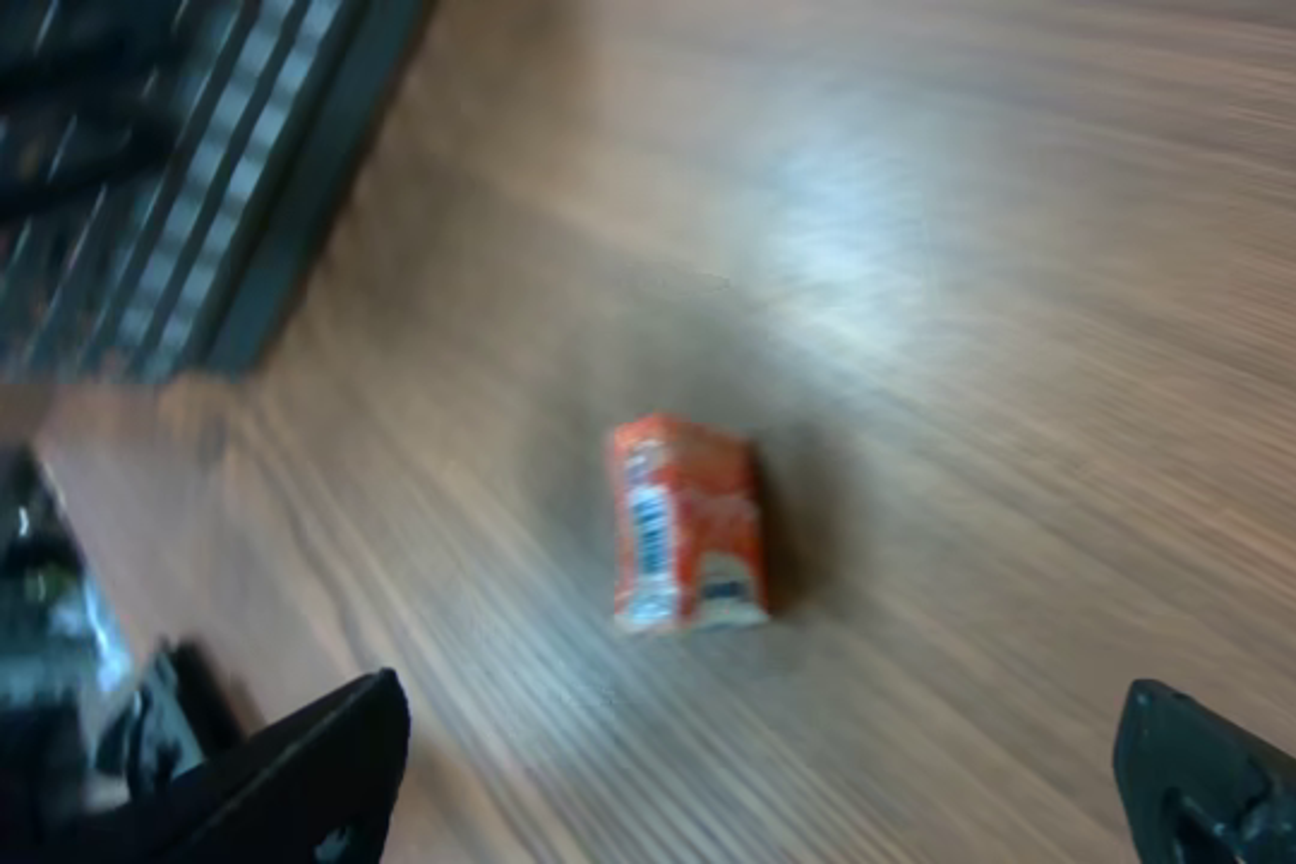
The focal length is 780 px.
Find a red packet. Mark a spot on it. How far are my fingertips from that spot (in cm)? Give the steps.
Where the fingertips would meet: at (759, 715), depth ≈ 9.5 cm
Red packet: at (690, 541), depth ≈ 26.1 cm
Ahead = object depth - fingertip depth = 26.1 - 9.5 = 16.6 cm
Right of the fingertips ≈ -2.3 cm
Down from the fingertips ≈ 0.3 cm
Total distance = √(ahead² + right² + down²) = √(16.6² + (-2.3)² + 0.3²) = 16.8 cm
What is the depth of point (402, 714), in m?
0.094
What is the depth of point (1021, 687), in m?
0.240
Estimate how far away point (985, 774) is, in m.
0.241
